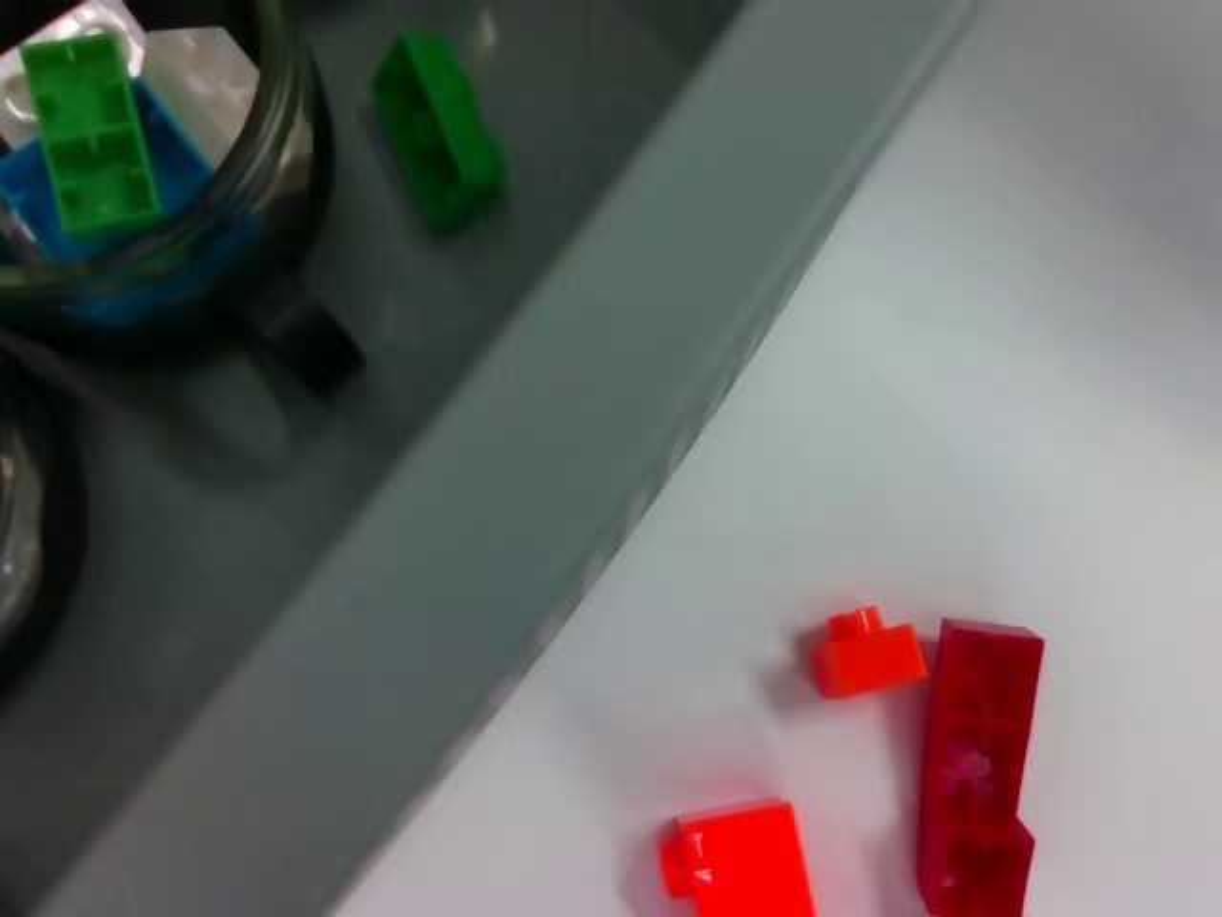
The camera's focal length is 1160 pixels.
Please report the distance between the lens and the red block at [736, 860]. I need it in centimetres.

19.2 centimetres.

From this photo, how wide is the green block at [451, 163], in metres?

0.018 metres.

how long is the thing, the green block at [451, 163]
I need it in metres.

0.033 metres.

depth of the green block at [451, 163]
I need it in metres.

0.214 metres.

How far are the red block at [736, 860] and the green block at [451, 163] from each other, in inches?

5.2 inches.

